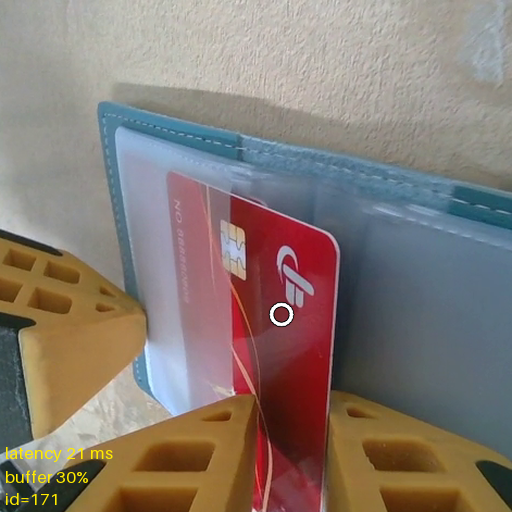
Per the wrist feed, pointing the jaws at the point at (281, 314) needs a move up.
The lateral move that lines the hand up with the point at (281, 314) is 0.2 cm left.
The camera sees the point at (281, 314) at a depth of 8.3 cm.
